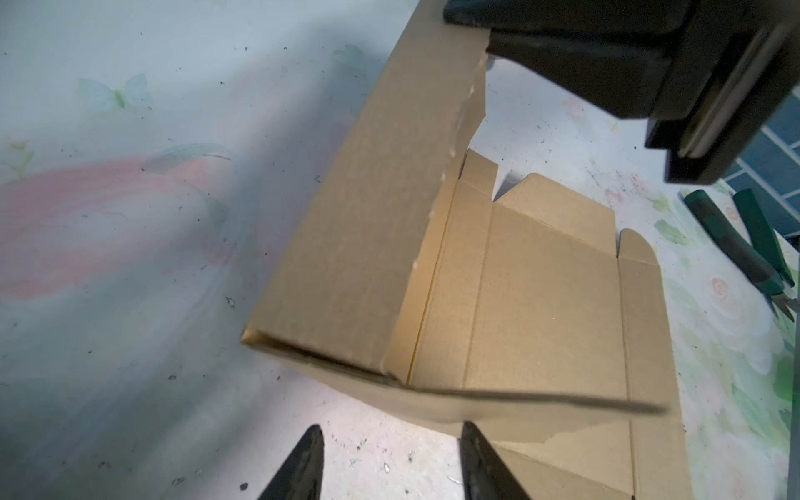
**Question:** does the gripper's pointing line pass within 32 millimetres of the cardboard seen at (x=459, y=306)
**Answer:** no

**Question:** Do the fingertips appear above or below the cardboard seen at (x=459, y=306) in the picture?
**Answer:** below

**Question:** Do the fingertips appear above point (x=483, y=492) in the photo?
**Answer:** yes

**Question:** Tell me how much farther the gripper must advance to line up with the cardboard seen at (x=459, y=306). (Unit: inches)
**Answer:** 4.8

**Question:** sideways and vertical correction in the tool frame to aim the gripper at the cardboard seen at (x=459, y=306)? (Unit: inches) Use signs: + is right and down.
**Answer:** (2.3, 1.3)

